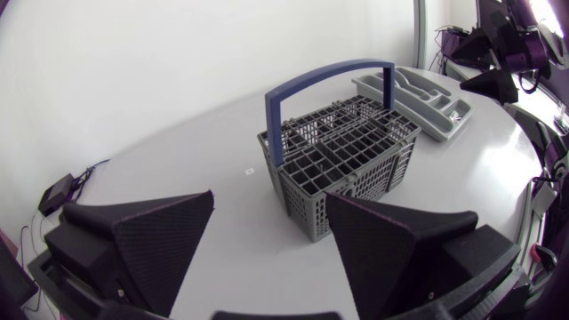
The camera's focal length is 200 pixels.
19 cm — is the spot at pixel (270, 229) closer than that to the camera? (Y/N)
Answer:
N
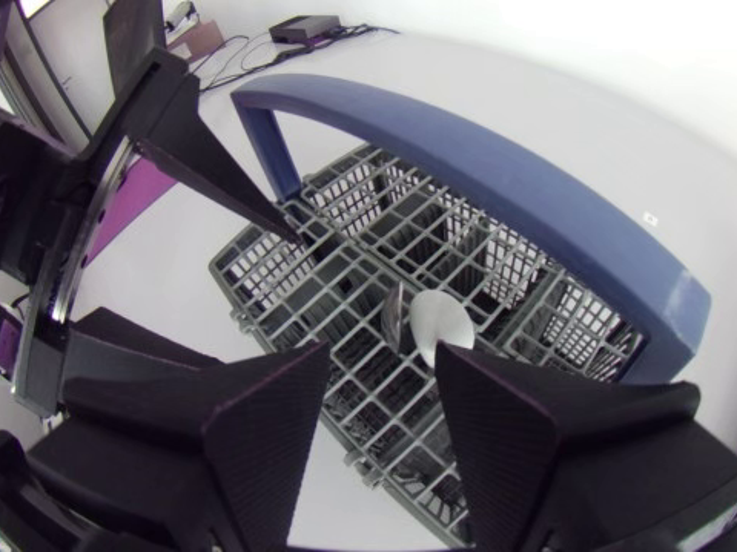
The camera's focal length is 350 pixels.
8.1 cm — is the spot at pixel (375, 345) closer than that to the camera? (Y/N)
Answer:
N
